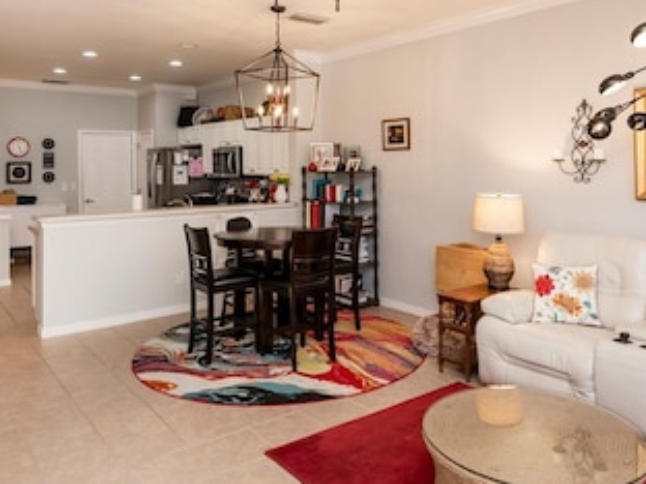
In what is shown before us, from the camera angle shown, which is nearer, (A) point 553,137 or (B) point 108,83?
(A) point 553,137

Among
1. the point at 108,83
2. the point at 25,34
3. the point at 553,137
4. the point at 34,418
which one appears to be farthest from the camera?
the point at 108,83

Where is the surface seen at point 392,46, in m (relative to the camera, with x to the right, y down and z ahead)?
(0.69, -1.94, 5.60)

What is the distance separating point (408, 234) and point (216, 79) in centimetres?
412

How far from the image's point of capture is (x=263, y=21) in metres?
5.03

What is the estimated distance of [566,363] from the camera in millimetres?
3329

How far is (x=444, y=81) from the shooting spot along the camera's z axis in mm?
5141

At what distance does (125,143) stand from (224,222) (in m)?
4.11

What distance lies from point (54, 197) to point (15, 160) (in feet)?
2.48

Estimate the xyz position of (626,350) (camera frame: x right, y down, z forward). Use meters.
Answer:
(1.61, 0.57, 3.10)

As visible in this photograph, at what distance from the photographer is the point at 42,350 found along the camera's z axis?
4864 mm

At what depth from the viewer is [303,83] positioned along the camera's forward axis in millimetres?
6429

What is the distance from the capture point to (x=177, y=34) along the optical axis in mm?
5430

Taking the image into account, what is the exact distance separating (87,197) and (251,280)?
559 centimetres

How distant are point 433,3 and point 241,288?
2708 millimetres

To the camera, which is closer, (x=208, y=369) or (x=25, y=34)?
(x=208, y=369)

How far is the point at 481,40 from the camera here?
15.6 ft

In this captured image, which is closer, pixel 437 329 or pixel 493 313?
pixel 493 313

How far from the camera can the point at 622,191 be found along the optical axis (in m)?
3.94

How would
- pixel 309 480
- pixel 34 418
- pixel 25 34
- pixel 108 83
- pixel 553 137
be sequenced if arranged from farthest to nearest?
pixel 108 83 → pixel 25 34 → pixel 553 137 → pixel 34 418 → pixel 309 480

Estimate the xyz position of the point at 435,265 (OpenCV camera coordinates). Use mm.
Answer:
(1008, 197, 5187)

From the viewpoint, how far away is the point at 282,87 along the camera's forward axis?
4.49m

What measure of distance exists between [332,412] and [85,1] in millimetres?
3500
